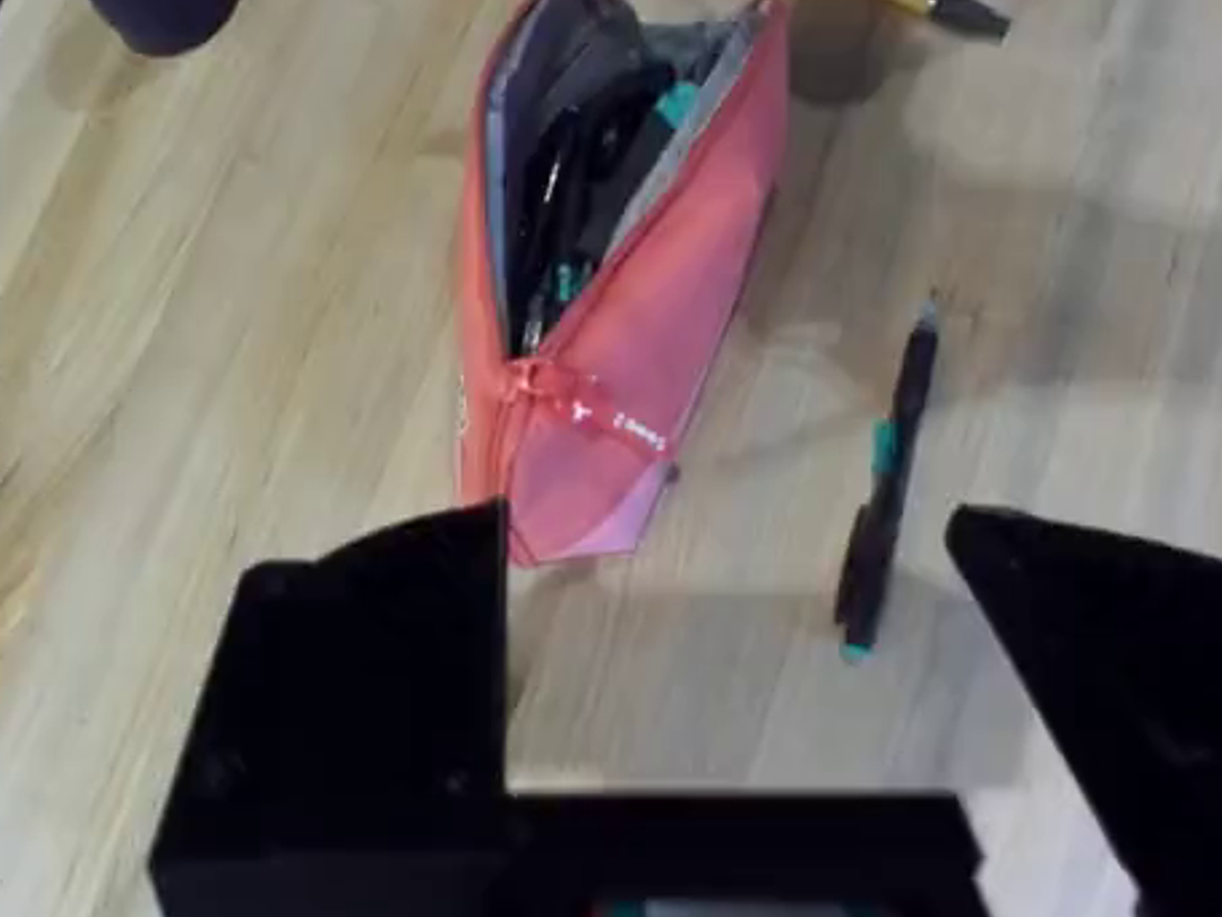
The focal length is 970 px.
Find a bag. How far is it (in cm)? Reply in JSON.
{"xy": [615, 277], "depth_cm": 34.2}
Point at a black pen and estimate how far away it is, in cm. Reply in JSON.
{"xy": [885, 489], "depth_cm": 37.9}
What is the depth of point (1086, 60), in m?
0.41
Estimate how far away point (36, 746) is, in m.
0.43
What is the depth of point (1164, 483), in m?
0.36
